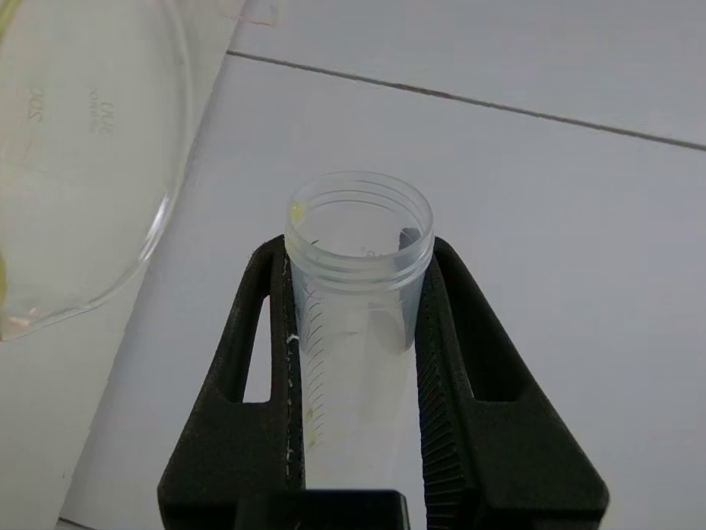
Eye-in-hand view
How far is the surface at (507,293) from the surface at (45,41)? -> about 0.331 m
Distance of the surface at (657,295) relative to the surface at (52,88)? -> about 0.418 m
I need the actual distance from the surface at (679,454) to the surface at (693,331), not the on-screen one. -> about 0.088 m
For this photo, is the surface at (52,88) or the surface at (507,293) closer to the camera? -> the surface at (52,88)
